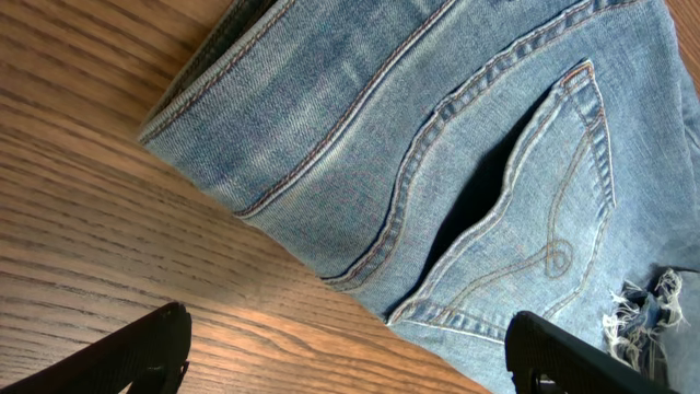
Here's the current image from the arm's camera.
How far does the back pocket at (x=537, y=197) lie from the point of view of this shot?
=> Roughly 17.7 centimeters.
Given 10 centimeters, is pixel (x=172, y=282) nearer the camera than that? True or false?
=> False.
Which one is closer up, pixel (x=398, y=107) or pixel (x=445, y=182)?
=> Pixel (x=398, y=107).
